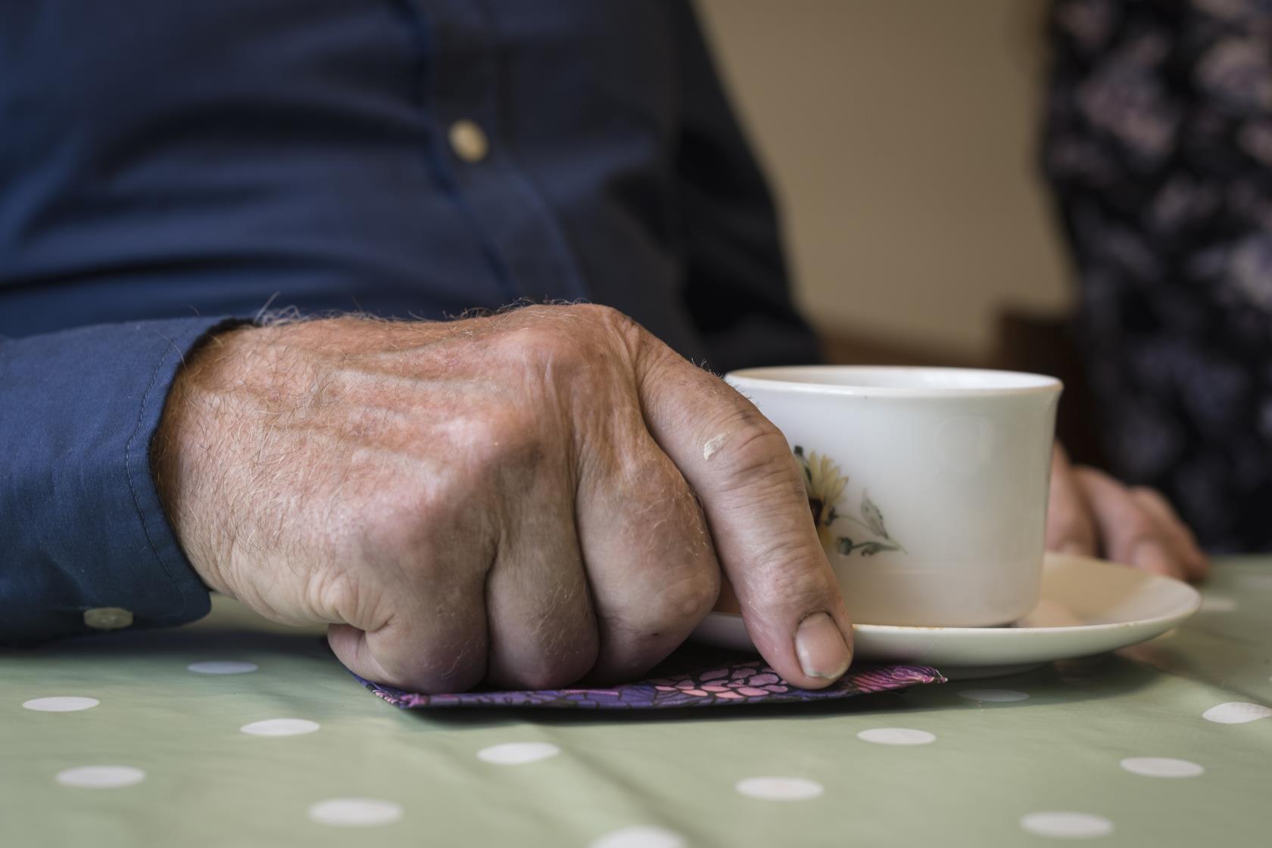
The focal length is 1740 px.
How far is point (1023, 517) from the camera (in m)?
0.432
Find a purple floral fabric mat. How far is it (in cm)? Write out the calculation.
Pixel: (679, 687)
Edges: (374, 692), (939, 672)
Size in pixels = √((939 - 374)² + (692 - 672)²) = 565 px
True size ≈ 12.4 cm
Distance from the camera = focal length × true size / size in pixels = 1740 × 12.4 / 565 = 38.2 cm
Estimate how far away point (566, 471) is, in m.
0.373
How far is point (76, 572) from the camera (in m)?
0.409
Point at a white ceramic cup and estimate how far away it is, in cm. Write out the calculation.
Pixel: (921, 483)
Edges: (791, 366), (1036, 590)
Size in pixels = √((1036 - 791)² + (590 - 366)²) = 332 px
True size ≈ 8.1 cm
Distance from the camera = focal length × true size / size in pixels = 1740 × 8.1 / 332 = 42.5 cm
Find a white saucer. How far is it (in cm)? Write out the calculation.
Pixel: (1027, 641)
Edges: (691, 637), (1198, 603)
Size in pixels = √((1198 - 691)² + (637 - 603)²) = 508 px
True size ≈ 11.9 cm
Distance from the camera = focal length × true size / size in pixels = 1740 × 11.9 / 508 = 40.8 cm
